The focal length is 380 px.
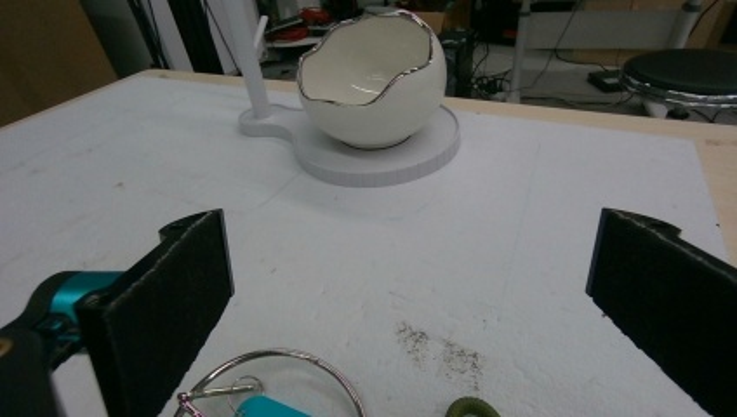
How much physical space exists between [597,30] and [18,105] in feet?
6.911

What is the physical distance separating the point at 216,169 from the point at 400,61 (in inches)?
8.28

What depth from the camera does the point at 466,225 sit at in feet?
0.924

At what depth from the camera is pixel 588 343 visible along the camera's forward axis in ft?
0.657

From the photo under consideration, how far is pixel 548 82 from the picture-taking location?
200.7cm

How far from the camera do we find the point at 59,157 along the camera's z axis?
1.427 ft

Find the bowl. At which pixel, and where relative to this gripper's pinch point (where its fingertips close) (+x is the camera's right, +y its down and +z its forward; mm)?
(372, 80), offset (-4, -137, 275)

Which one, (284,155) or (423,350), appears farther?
(284,155)

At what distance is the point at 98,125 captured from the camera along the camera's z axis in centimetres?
49.7

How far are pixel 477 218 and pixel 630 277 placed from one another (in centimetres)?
20.8

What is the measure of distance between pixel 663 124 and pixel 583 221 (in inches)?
7.70

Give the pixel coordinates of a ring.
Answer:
(278, 383)

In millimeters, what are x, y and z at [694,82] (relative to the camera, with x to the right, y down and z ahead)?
(742, -286, 854)

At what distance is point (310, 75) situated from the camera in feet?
1.155

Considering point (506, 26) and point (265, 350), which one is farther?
point (506, 26)

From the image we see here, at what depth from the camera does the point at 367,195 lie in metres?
0.321

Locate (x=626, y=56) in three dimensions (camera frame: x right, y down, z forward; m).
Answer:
(1.301, -0.763, 1.888)

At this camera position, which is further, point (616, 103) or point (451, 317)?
point (616, 103)

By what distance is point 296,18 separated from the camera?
2.830 meters
